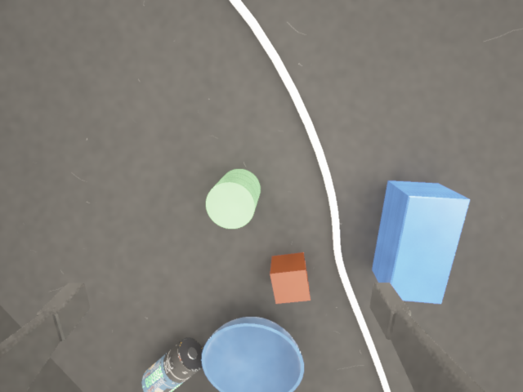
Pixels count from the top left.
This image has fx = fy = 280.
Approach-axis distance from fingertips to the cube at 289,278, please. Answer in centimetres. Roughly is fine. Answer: 11 centimetres
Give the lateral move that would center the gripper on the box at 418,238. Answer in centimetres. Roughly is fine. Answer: 12 centimetres right
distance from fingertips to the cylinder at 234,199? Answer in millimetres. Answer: 100 millimetres
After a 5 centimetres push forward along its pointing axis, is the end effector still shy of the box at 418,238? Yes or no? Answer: yes
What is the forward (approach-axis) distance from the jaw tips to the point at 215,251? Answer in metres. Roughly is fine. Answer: 0.15 metres
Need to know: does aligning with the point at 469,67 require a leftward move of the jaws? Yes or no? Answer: no
